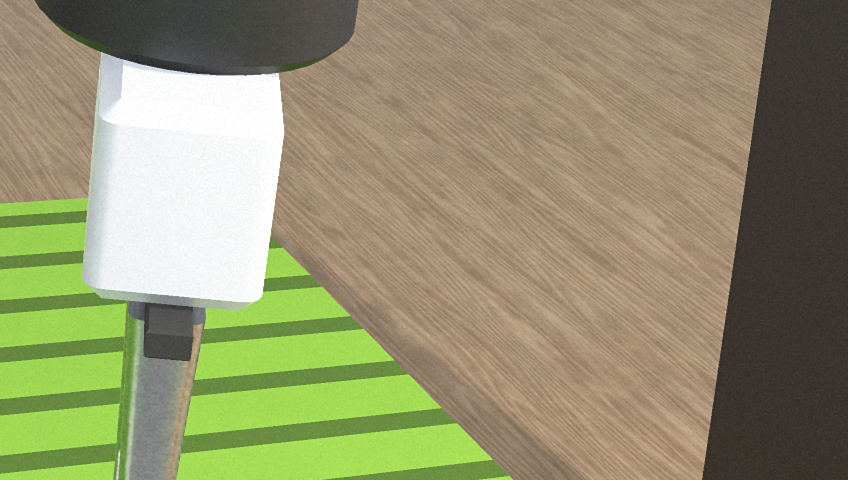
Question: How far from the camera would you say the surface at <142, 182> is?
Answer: about 0.48 meters

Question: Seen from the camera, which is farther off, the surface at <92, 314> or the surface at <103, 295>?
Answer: the surface at <92, 314>

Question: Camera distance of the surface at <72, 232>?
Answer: about 1.34 meters

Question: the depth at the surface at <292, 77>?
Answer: about 4.03 meters

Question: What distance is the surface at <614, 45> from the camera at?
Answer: about 4.36 meters

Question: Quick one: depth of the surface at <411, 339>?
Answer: about 3.11 meters

